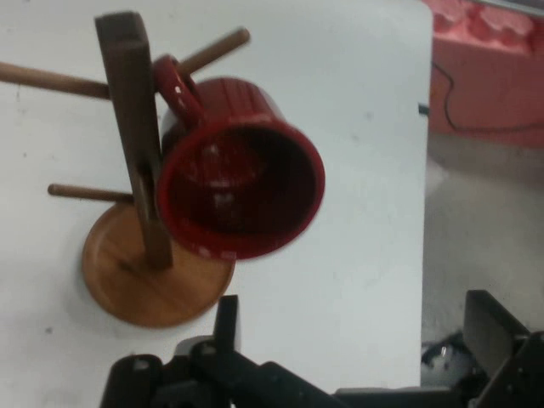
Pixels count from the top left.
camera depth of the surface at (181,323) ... 0.492 m
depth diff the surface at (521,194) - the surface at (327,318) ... 0.824 m
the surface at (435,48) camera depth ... 1.128 m
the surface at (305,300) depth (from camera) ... 0.526 m
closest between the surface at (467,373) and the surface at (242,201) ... the surface at (242,201)
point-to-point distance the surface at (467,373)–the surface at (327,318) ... 0.559 m
